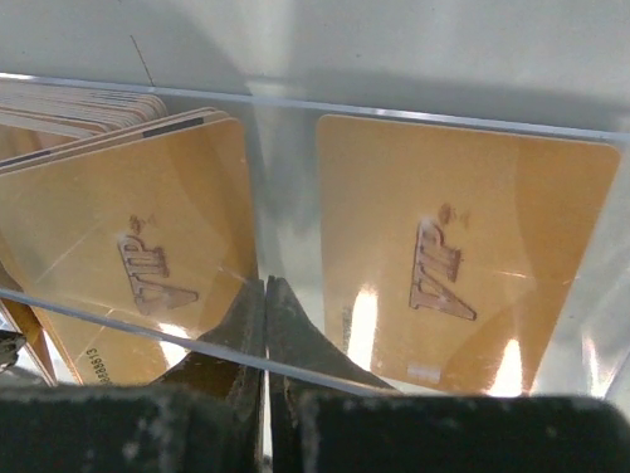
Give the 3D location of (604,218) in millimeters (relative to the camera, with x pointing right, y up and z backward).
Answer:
(56, 4, -110)

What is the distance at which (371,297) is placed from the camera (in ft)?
0.480

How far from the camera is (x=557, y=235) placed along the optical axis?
11.2 centimetres

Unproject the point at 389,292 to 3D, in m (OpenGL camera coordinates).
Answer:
(0.019, -0.014, -0.142)

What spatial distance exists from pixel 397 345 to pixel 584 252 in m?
0.061

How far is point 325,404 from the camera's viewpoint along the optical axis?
35 millimetres

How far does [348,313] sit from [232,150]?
0.198 feet

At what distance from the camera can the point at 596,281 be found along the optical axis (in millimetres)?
124

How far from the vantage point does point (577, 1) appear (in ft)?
0.269

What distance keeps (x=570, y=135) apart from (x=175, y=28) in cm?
7.7

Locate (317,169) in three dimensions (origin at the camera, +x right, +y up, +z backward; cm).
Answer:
(0.0, 1.5, -12.2)

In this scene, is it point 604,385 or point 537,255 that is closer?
point 537,255

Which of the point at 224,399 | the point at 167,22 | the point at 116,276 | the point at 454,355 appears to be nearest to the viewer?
the point at 224,399

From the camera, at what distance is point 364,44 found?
0.320ft

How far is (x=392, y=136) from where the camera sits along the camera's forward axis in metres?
0.107

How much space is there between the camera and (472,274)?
127 millimetres

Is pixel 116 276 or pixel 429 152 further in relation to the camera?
pixel 116 276

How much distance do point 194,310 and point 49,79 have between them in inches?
2.70

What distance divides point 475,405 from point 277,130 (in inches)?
3.63

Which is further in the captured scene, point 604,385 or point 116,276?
point 604,385

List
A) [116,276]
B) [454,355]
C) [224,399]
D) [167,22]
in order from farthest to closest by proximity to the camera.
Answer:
[454,355], [116,276], [167,22], [224,399]

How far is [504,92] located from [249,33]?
0.048 metres

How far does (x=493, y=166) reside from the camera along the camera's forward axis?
4.12 inches
